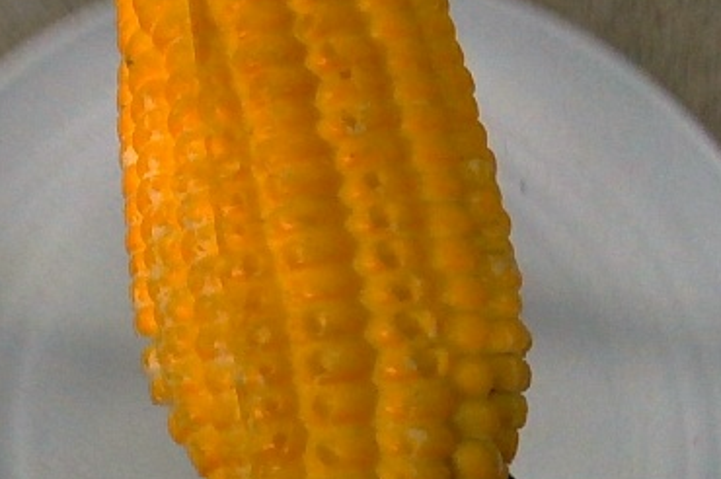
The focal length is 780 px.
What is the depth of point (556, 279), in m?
0.192
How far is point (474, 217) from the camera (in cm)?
8.5
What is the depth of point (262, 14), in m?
0.086
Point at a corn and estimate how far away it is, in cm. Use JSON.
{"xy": [324, 271], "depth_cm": 7.8}
